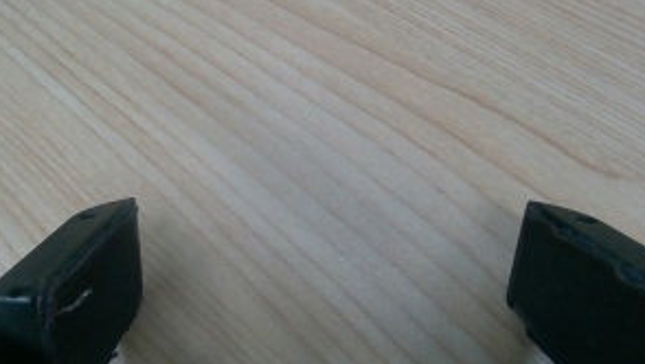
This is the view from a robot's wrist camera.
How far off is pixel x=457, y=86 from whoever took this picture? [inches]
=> 5.4 in, roughly.
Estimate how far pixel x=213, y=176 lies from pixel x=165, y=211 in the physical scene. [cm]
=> Approximately 1.4 cm.
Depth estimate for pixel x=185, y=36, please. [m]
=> About 0.138 m from the camera.
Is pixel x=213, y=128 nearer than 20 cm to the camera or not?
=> Yes.
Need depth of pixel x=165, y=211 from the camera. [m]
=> It's 0.109 m away.
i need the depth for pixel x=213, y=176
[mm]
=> Somewhere near 115 mm.
